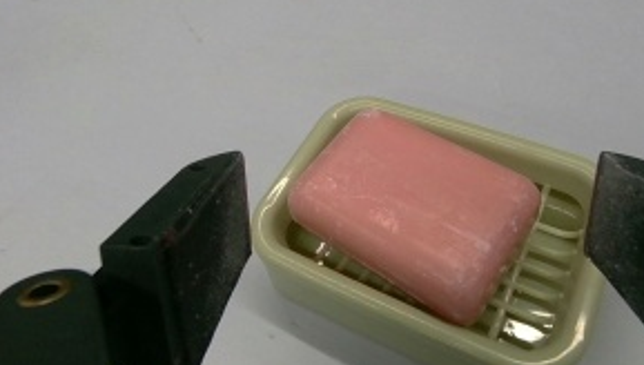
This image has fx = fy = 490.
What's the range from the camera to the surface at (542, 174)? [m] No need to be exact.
0.18 metres
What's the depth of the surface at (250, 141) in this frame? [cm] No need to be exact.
25 centimetres
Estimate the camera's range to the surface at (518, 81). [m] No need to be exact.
0.24 metres
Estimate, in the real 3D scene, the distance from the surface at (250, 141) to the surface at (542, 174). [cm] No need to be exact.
14 centimetres
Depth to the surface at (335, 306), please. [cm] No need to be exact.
17 centimetres
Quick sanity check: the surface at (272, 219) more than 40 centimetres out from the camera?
nope
